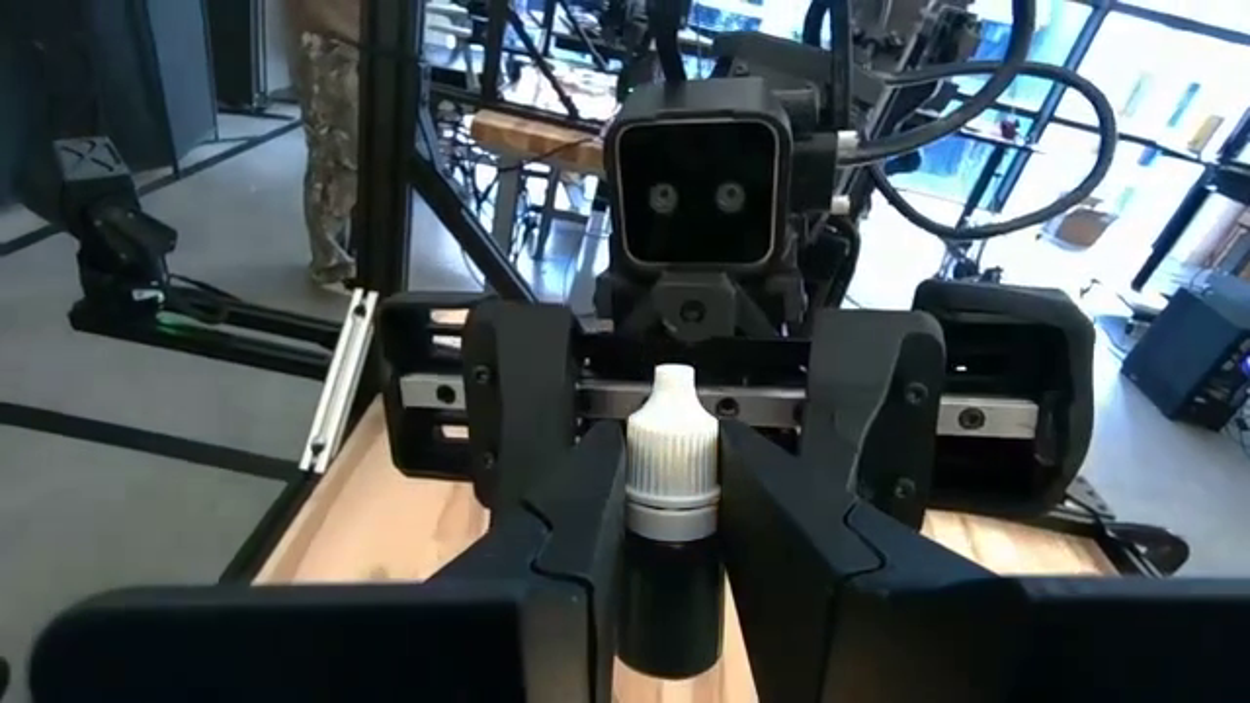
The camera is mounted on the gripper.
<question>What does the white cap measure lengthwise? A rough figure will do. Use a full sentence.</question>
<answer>Judging from the image, the white cap is about 3 cm long.</answer>
